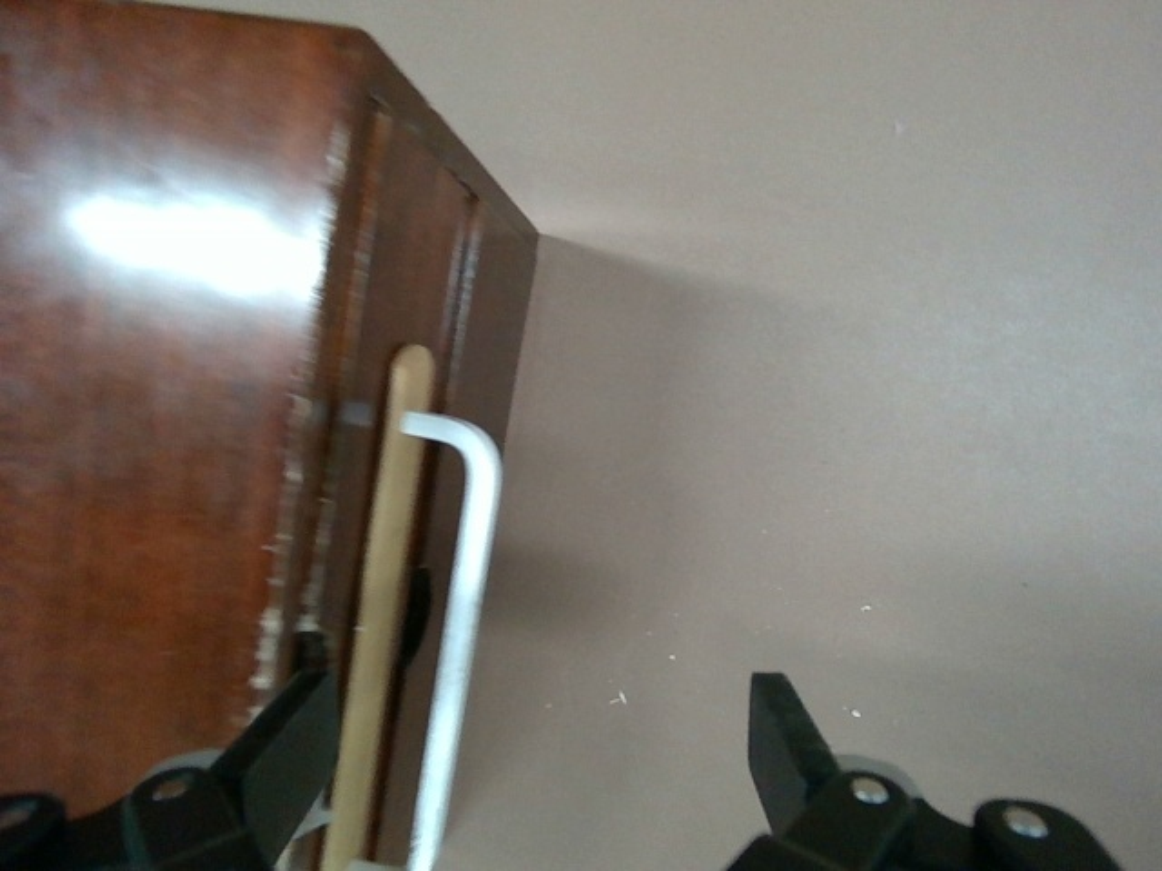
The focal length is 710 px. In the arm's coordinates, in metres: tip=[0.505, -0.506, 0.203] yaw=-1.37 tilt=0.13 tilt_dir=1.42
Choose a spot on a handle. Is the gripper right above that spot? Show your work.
Handle: pixel (469, 440)
Spot straight below the gripper: (618, 543)
Gap right in the picture ≈ -0.031 m
Gap up in the picture ≈ 0.061 m
Picture right, in the arm's axes = (cos(yaw), sin(yaw)) = (cos(-1.37), sin(-1.37)) = (0.199, -0.980)
Picture up, in the arm's axes = (-sin(yaw), cos(yaw)) = (0.980, 0.199)
Move = gap right * picture right + gap up * picture up = -0.031 * (0.199, -0.980) + 0.061 * (0.980, 0.199) = (0.054, 0.043) m
Target = tip + move = (0.505, -0.506) + (0.054, 0.043) = (0.559, -0.463) m
Length of the move = sqrt(0.054^2 + 0.043^2) = 0.069 m
Lined up (within 0.02 m)? 0.069 >= 0.02, so no
